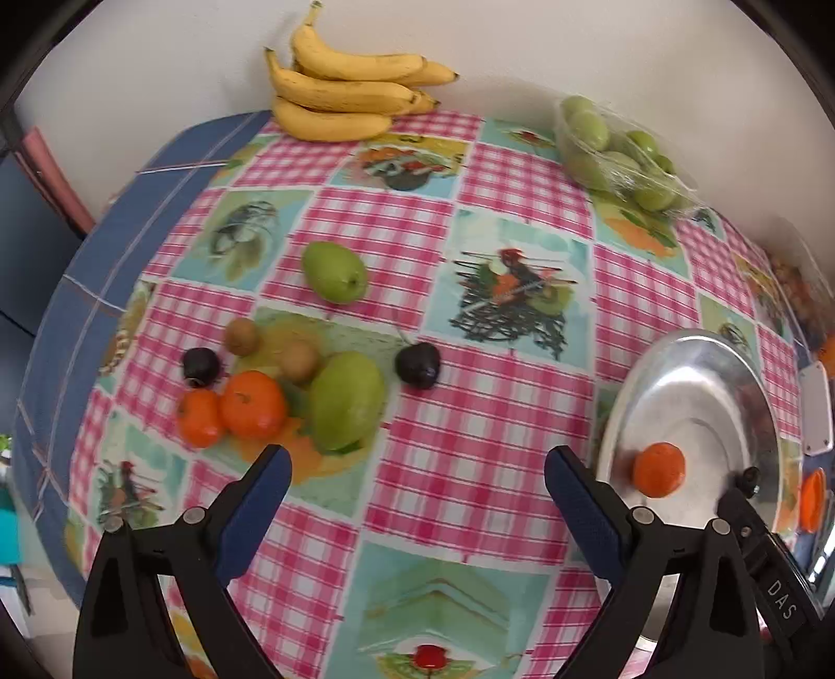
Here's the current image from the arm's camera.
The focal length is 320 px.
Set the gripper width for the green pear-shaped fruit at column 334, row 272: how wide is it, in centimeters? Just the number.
3.6
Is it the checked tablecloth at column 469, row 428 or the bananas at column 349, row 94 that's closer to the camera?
checked tablecloth
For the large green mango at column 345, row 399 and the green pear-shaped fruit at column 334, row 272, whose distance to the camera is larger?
green pear-shaped fruit
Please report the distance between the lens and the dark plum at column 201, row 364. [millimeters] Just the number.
181
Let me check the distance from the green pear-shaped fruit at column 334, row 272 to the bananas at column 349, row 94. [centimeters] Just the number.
23.4
